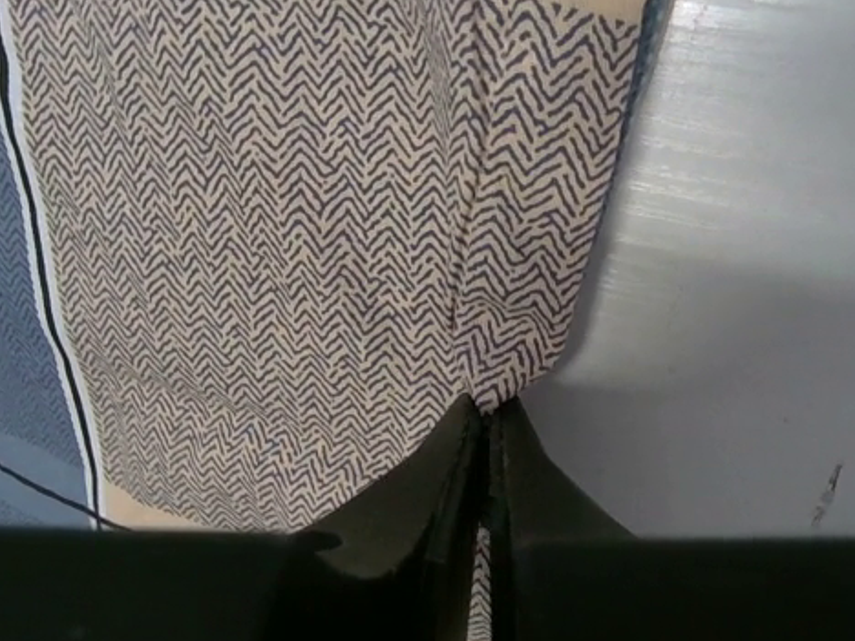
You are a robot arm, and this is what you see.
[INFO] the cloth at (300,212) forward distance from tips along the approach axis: 0.027 meters.
